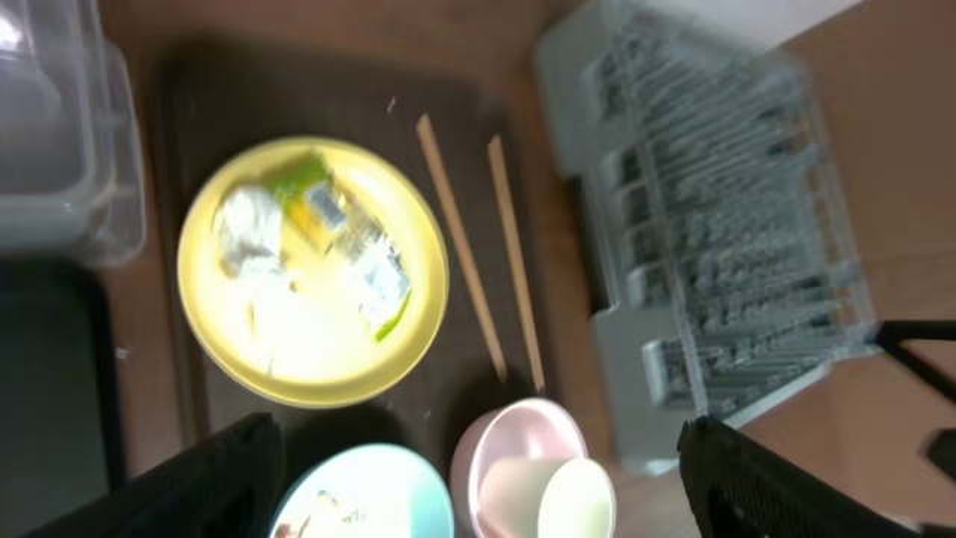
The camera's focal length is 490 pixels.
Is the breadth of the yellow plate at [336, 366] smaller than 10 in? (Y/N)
Y
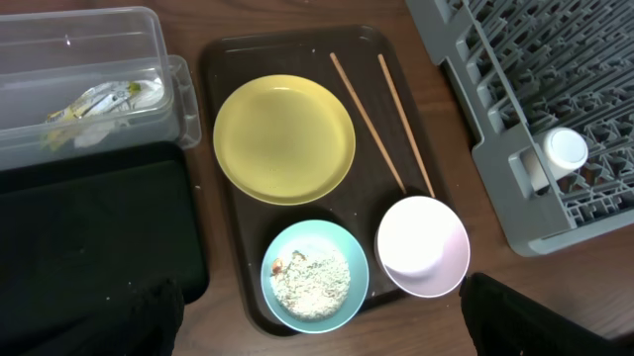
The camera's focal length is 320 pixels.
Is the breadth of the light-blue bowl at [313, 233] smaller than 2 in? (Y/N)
N
